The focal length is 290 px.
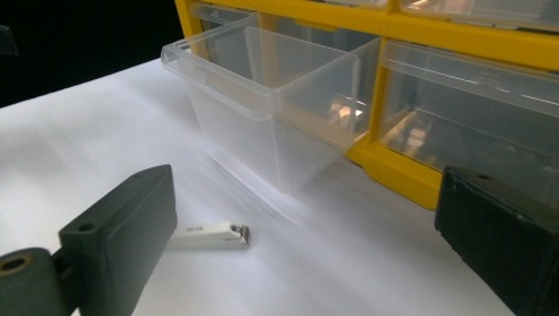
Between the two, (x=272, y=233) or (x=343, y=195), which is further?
(x=343, y=195)

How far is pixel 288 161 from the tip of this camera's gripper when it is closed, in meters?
0.067

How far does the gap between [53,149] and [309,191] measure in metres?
0.272

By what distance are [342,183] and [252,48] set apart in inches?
5.45

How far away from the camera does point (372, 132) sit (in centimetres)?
22.0

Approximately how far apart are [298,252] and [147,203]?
0.433ft

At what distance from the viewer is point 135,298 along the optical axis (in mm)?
69

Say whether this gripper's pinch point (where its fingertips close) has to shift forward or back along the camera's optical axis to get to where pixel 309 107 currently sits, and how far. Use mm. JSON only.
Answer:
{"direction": "forward", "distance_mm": 51}

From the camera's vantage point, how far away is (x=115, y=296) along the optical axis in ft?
0.202

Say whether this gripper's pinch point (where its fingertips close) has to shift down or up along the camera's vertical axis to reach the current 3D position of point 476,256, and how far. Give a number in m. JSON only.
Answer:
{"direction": "down", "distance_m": 0.020}

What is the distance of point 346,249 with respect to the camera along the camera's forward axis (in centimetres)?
18.5

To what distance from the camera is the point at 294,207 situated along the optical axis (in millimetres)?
216

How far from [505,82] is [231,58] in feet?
0.621

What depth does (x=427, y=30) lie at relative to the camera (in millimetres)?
154

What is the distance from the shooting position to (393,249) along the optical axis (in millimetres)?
182

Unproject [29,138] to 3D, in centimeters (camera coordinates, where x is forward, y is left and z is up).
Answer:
(31.6, 27.7, 2.1)

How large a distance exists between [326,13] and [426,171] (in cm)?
13.0

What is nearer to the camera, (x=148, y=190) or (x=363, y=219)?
(x=148, y=190)

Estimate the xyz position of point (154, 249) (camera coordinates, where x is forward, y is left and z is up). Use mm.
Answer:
(78, 34, -25)

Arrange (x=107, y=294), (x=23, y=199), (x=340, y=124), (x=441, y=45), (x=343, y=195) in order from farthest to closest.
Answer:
(x=23, y=199) → (x=343, y=195) → (x=340, y=124) → (x=441, y=45) → (x=107, y=294)

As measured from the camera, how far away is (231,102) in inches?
5.99

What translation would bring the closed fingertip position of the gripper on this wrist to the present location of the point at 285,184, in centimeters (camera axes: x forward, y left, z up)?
(8.0, 0.5, -1.2)

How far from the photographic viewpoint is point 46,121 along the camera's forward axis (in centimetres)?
34.3

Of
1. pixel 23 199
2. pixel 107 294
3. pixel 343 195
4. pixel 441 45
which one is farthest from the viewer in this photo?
pixel 23 199

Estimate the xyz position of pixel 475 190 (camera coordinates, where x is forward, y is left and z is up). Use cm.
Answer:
(7.5, -5.2, -0.9)

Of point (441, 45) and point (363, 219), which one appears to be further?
point (363, 219)

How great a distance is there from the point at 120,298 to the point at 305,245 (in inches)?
5.53
